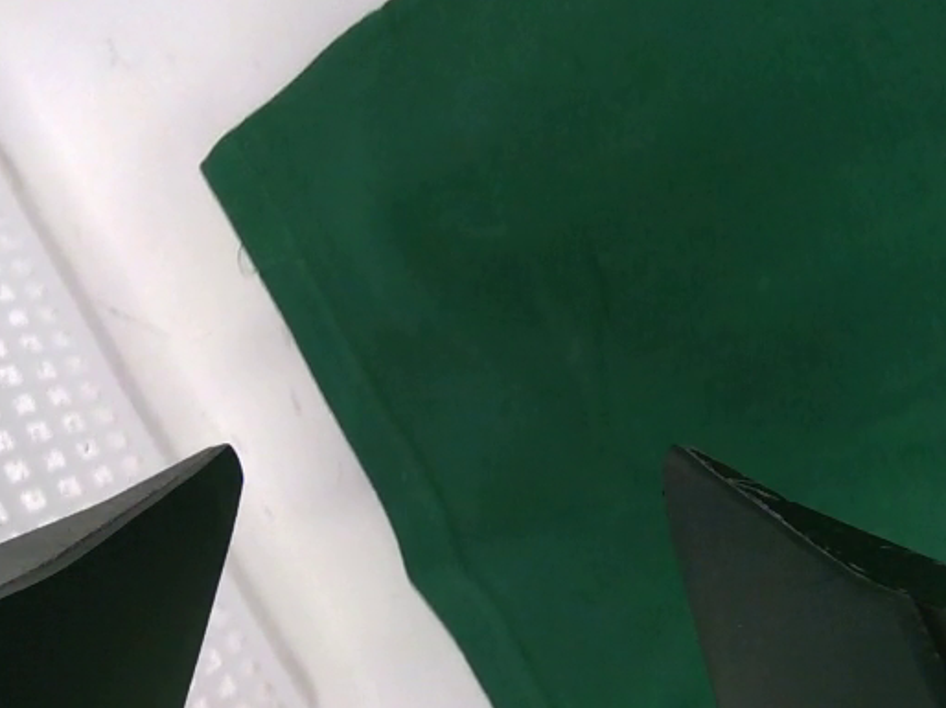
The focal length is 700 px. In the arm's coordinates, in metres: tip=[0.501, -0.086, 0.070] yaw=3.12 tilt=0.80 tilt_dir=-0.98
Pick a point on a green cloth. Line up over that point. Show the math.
Green cloth: at (628, 194)
Going straight down, the gripper lands at: (533, 406)
Offset right in the image ≈ 0.023 m
Offset up in the image ≈ 0.056 m
Image right, in the arm's axes = (cos(yaw), sin(yaw)) = (cos(3.12), sin(3.12)) = (-1.000, 0.022)
Image up, in the arm's axes = (-sin(yaw), cos(yaw)) = (-0.022, -1.000)
Move = offset right × image right + offset up × image up = 0.023 × (-1.000, 0.022) + 0.056 × (-0.022, -1.000) = (-0.024, -0.055) m
Target = tip + move = (0.501, -0.086) + (-0.024, -0.055) = (0.477, -0.141) m
Length of the move = √((-0.024)² + (-0.055)²) = 0.060 m
Lined up to begin with (within 0.02 m)? 0.060 ≥ 0.02, so no
